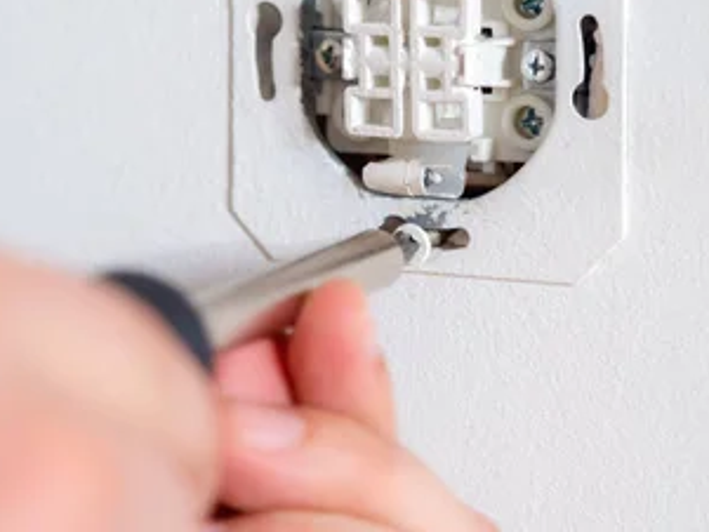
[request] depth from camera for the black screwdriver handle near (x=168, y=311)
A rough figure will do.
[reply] 0.33 metres
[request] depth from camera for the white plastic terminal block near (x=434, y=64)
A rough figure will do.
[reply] 0.43 metres
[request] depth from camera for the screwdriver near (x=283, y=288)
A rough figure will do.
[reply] 0.39 metres
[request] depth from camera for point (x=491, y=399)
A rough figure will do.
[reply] 0.45 metres
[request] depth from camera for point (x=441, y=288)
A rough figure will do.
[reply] 0.45 metres
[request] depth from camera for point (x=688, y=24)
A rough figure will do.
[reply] 0.42 metres
